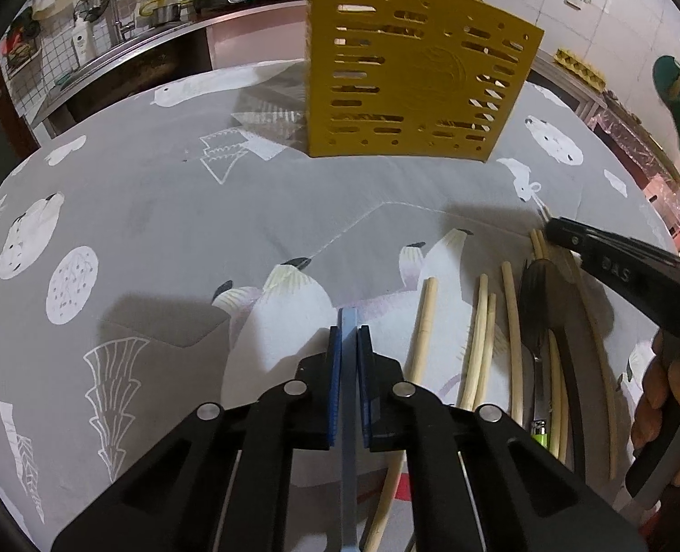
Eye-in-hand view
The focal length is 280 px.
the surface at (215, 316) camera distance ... 0.127 m
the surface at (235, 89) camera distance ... 0.220 m
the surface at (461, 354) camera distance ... 0.125 m
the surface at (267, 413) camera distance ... 0.068 m
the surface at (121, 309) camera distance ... 0.121 m
